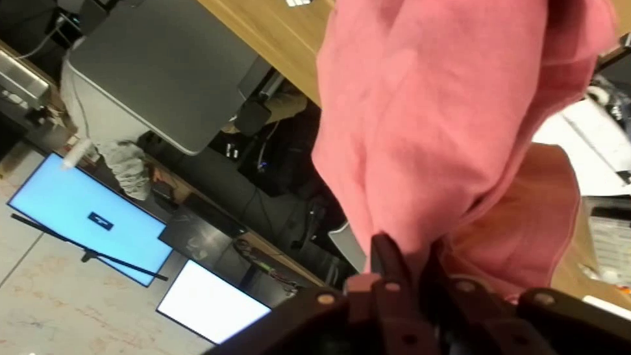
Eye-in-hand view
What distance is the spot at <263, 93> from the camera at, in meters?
1.729 meters, roughly.
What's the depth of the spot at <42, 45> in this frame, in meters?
About 2.437 meters from the camera.
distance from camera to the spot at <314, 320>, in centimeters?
Roughly 10.9 centimeters.
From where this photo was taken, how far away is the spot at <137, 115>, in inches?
Estimated at 52.7 inches.
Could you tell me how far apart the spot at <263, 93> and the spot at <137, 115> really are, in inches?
About 20.2 inches, straight-line.
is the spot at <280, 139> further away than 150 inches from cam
No.
